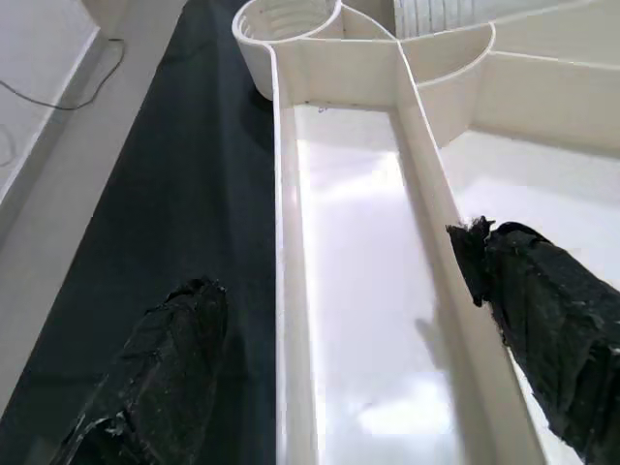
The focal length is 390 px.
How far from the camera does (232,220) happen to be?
0.16 meters

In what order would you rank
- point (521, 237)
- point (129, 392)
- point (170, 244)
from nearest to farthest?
point (129, 392) < point (521, 237) < point (170, 244)

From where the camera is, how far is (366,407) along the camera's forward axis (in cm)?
11.3

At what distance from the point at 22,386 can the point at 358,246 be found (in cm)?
12.4

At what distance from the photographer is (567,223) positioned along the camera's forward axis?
0.15m

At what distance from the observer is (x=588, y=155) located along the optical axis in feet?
0.56

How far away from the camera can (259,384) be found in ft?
0.40

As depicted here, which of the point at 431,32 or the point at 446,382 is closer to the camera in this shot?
the point at 446,382

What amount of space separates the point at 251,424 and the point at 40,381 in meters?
0.07

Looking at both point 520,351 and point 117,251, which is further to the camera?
point 117,251

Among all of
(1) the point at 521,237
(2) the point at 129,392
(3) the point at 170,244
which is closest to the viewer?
(2) the point at 129,392

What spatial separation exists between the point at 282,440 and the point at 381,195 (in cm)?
10.6

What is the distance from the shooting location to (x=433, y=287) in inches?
5.21

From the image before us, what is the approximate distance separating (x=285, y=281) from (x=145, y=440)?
0.05 metres

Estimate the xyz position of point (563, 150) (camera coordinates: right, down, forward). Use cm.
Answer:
(11.3, -3.5, 17.4)

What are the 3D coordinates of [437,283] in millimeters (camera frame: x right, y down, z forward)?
(43, 19, 133)

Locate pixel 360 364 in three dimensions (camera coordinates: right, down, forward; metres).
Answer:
(0.016, 0.042, 0.120)

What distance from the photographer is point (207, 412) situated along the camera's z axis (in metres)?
0.08

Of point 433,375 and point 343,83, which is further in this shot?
point 343,83

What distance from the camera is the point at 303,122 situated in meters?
0.19

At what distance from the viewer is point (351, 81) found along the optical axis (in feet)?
0.61

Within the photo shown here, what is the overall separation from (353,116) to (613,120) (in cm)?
10.8

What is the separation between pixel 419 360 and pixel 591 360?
6.1cm
